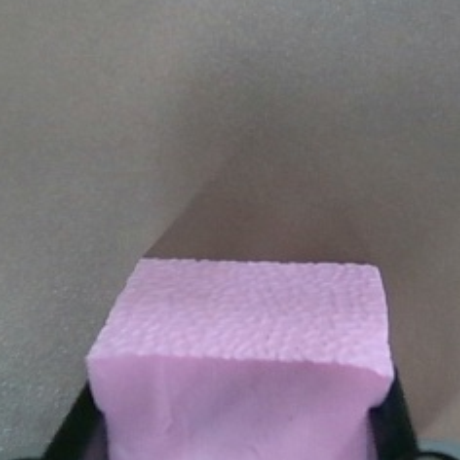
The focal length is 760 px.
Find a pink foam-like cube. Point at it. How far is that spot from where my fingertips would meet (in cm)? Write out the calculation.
Where the fingertips would meet: at (243, 402), depth ≈ 16.4 cm
Pink foam-like cube: at (238, 373), depth ≈ 13.6 cm
Ahead = object depth − fingertip depth = 13.6 − 16.4 = -2.8 cm
Right of the fingertips ≈ 0.1 cm
Down from the fingertips ≈ -1.5 cm
Straight-line distance = √(ahead² + right² + down²) = √((-2.8)² + 0.1² + (-1.5)²) = 3.2 cm
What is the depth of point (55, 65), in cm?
18.7
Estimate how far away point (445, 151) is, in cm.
18.9
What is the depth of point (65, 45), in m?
0.19
